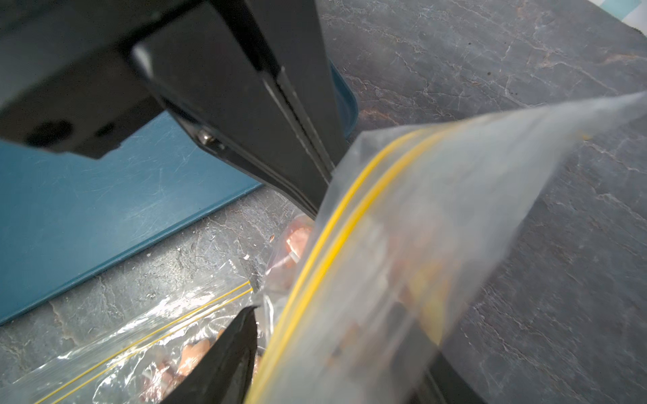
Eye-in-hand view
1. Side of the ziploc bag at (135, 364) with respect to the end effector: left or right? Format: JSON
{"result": "left"}
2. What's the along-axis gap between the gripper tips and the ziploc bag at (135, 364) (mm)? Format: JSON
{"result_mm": 34}
